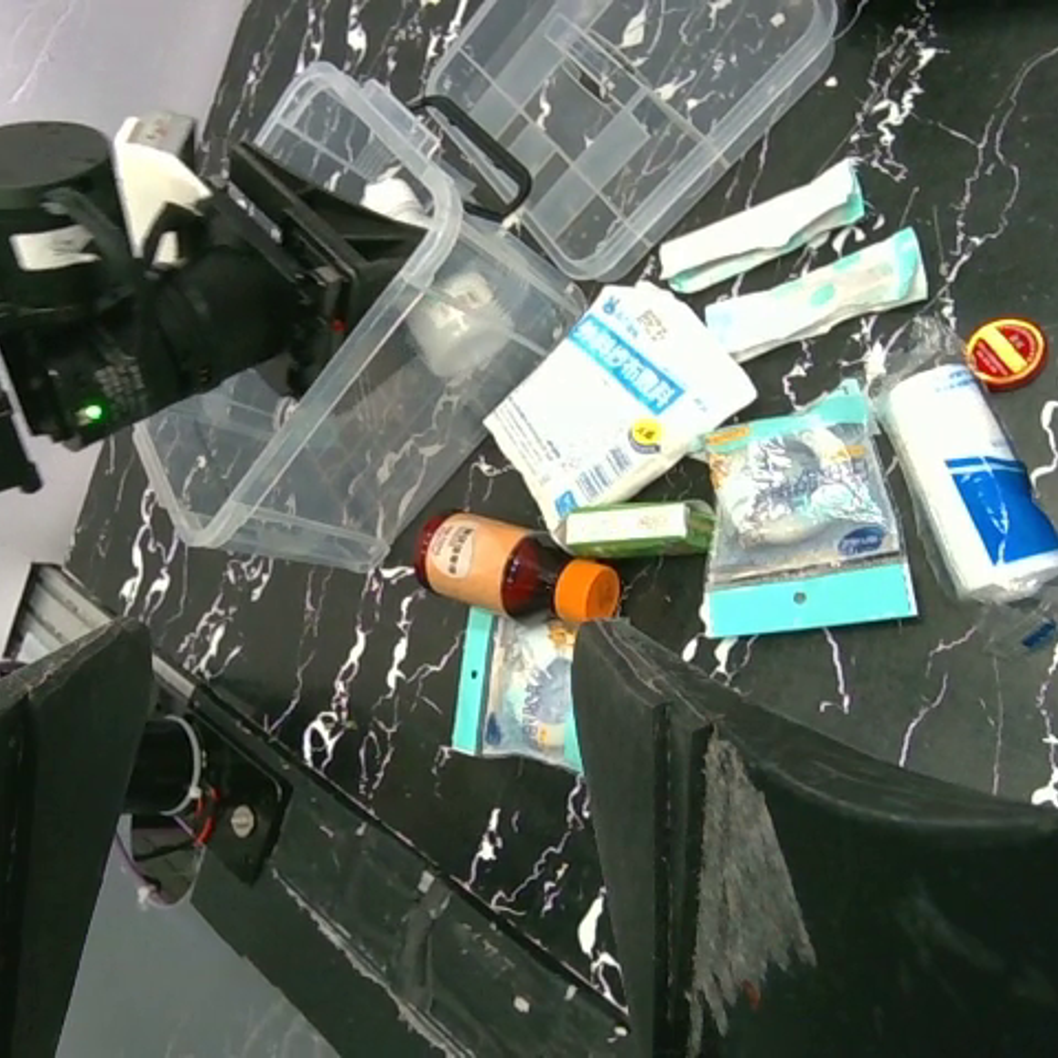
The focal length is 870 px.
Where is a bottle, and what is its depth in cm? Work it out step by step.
Location: (501, 567)
Edges: (417, 545), (617, 599)
Size in pixels = √((617 − 417)² + (599 − 545)²) = 207 px
True size ≈ 10.1 cm
Distance from the camera = focal length × true size / size in pixels = 870 × 10.1 / 207 = 42.4 cm
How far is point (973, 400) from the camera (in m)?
0.30
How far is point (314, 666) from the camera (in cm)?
53.5
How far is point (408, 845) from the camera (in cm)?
46.5
